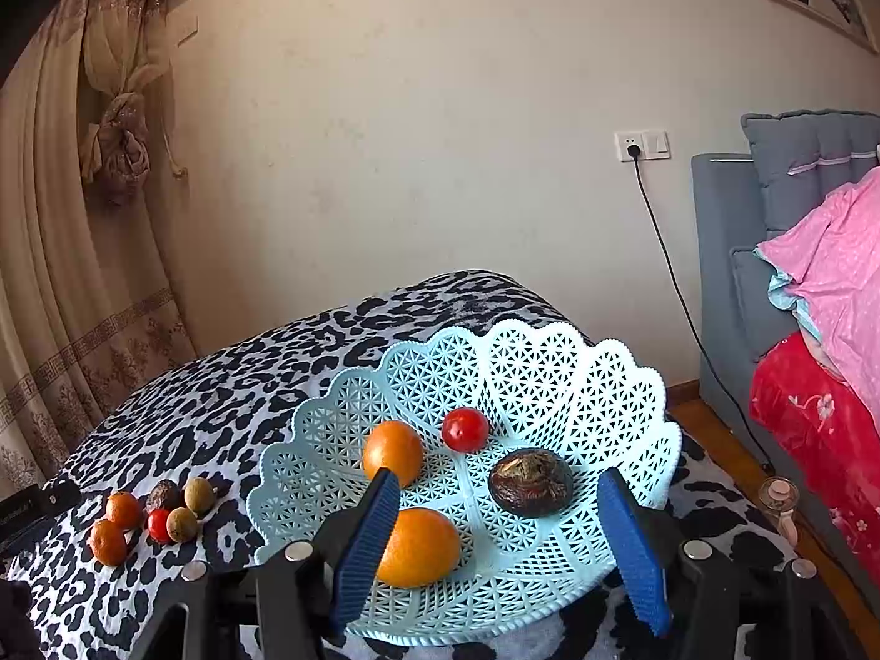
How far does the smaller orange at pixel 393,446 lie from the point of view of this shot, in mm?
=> 211
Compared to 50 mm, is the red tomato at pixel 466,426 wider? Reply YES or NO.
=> NO
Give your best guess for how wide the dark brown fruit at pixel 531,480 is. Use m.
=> 0.042
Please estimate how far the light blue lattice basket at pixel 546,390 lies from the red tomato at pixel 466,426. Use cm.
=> 5.7
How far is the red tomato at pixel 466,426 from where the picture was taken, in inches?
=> 9.1
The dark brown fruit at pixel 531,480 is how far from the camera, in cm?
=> 18.1
